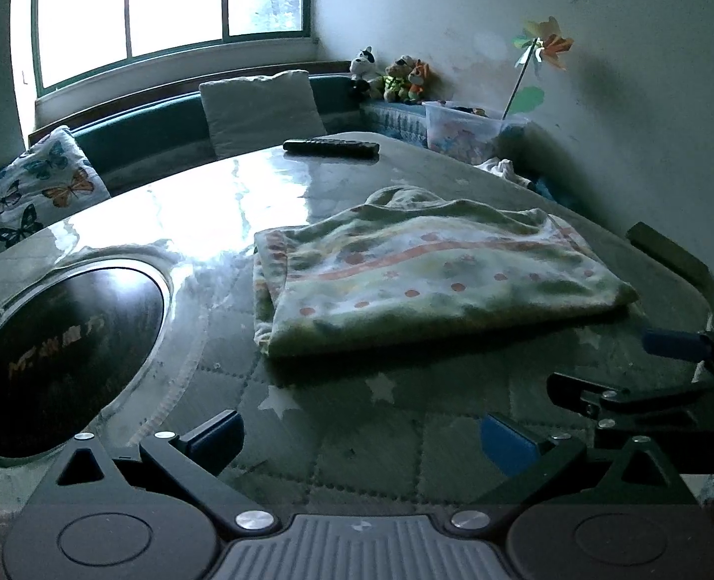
the remote control @ <331, 148> range from camera = 59.5 cm.
nearer of the round black inset @ <62, 359> and point <108, 180> = The round black inset @ <62, 359>.
the quilted table cover @ <361, 423> depth from viewpoint = 18.9 cm.
point <576, 179>/point <628, 245> farther from lens = Point <576, 179>.
distance from camera to the plastic bin @ <465, 127> = 144.1 cm.
